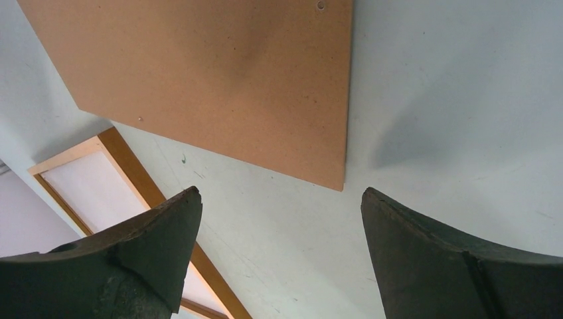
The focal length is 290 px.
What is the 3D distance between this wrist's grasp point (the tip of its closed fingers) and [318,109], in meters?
0.047

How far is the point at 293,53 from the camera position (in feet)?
0.463

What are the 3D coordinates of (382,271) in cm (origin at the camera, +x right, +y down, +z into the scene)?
(4.1, 4.6, 11.8)

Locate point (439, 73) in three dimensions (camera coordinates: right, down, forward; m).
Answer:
(0.063, -0.035, 0.115)

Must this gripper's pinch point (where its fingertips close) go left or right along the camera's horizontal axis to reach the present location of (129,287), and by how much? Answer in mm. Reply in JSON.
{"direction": "left", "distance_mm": 41}

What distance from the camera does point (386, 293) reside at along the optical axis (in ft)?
0.370

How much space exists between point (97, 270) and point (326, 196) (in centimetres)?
14.2

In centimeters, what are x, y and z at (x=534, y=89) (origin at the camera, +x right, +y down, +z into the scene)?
(9.0, -2.5, 10.2)

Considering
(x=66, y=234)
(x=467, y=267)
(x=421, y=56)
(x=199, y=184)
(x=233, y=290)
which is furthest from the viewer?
(x=66, y=234)

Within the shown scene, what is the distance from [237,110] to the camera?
183 millimetres

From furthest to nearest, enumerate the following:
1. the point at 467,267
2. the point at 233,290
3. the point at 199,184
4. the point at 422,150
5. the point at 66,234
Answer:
1. the point at 66,234
2. the point at 233,290
3. the point at 199,184
4. the point at 422,150
5. the point at 467,267

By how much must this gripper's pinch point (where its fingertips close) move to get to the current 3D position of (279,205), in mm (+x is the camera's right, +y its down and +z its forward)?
(-2, 18, 72)

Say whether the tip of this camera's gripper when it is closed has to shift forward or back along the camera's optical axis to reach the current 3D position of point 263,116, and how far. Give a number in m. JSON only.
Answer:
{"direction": "forward", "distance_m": 0.025}

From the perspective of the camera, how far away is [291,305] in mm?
313

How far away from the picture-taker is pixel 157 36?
18.4cm

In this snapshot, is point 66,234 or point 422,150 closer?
point 422,150

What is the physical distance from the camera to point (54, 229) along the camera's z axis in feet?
2.723

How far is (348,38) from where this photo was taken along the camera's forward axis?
12.3 cm

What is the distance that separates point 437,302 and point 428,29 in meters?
0.095

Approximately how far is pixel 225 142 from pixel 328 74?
3.90 inches

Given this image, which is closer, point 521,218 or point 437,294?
point 437,294

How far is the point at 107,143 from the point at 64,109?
0.104m

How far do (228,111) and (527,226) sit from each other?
0.171 metres

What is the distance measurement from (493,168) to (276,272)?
0.221 m

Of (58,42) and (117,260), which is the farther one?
(58,42)

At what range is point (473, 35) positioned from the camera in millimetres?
102

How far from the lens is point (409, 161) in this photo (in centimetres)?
14.3
